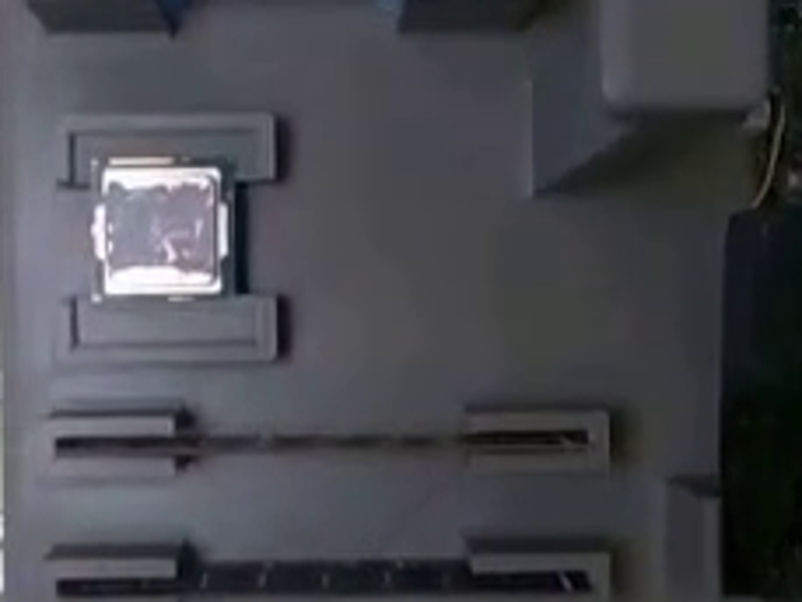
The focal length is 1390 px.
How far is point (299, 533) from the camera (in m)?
0.371
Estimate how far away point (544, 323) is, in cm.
37.1
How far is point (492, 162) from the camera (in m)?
0.370
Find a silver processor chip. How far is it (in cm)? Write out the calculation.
Pixel: (162, 211)
Edge pixels: (92, 231), (229, 231)
Span in the image = 229 - 92 = 137 px
Real span ≈ 3.5 cm
Depth = focal length * real span / span in the image = 1390 * 3.5 / 137 = 35.5 cm
